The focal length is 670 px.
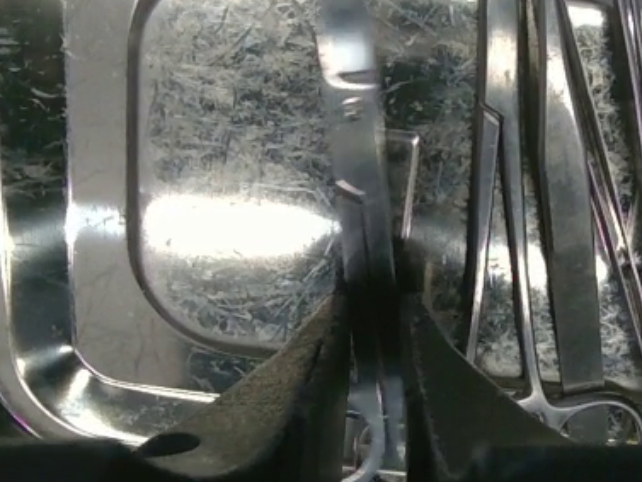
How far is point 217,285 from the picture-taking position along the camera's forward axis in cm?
15.8

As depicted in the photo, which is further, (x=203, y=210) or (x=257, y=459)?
(x=203, y=210)

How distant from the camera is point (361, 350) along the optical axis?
0.146 meters

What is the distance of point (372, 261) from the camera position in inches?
5.76

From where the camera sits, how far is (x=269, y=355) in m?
0.164

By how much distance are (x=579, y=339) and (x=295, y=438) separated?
0.096 meters

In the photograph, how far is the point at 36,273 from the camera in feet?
0.536

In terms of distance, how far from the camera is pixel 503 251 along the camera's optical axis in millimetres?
145

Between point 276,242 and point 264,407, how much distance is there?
0.068 meters

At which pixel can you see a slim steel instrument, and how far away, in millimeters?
(353, 118), 137 millimeters

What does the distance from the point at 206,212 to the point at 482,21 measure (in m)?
0.072

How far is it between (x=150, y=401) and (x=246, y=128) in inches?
2.92

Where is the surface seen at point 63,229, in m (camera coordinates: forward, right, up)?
(0.159, -0.057, 0.003)

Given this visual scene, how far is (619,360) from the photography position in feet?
0.493

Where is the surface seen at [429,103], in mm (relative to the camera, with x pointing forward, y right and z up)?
(135, 23, 29)

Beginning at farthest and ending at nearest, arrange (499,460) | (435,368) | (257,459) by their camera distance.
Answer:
(435,368)
(257,459)
(499,460)

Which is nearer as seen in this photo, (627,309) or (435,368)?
(435,368)

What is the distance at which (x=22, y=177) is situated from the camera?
0.508 feet
